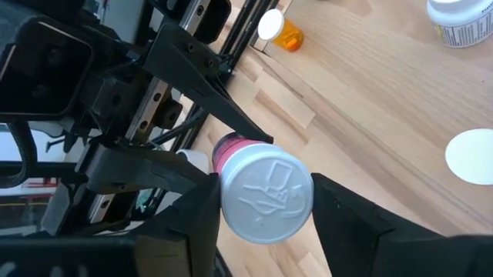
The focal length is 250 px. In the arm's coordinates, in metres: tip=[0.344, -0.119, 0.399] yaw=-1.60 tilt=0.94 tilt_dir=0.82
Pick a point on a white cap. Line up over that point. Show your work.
White cap: at (474, 154)
Spot straight below the gripper: (267, 182)
Offset right in the image ≈ 0.058 m
Offset up in the image ≈ 0.025 m
Image right, in the arm's axes = (cos(yaw), sin(yaw)) = (cos(-1.60), sin(-1.60)) = (-0.029, -1.000)
Image up, in the arm's axes = (-sin(yaw), cos(yaw)) = (1.000, -0.029)
Move = offset right * image right + offset up * image up = 0.058 * (-0.029, -1.000) + 0.025 * (1.000, -0.029) = (0.023, -0.059) m
Goal = tip + move = (0.344, -0.119) + (0.023, -0.059) = (0.367, -0.178) m
Length of the move = sqrt(0.023^2 + (-0.059)^2) = 0.063 m
Already lined up (within 0.02 m)? 0.063 >= 0.02, so no
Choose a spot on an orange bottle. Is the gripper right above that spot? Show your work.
Orange bottle: at (278, 28)
Spot straight below the gripper: (267, 182)
Offset right in the image ≈ -0.123 m, ignoring height (the point only appears right of the landing spot because of the viewpoint)
Offset up in the image ≈ 0.226 m
Image right, in the arm's axes = (cos(yaw), sin(yaw)) = (cos(-1.60), sin(-1.60)) = (-0.029, -1.000)
Image up, in the arm's axes = (-sin(yaw), cos(yaw)) = (1.000, -0.029)
Move = offset right * image right + offset up * image up = -0.123 * (-0.029, -1.000) + 0.226 * (1.000, -0.029) = (0.230, 0.116) m
Goal = tip + move = (0.344, -0.119) + (0.230, 0.116) = (0.574, -0.003) m
Length of the move = sqrt(0.230^2 + 0.116^2) = 0.258 m
Lined up (within 0.02 m)? 0.258 >= 0.02, so no
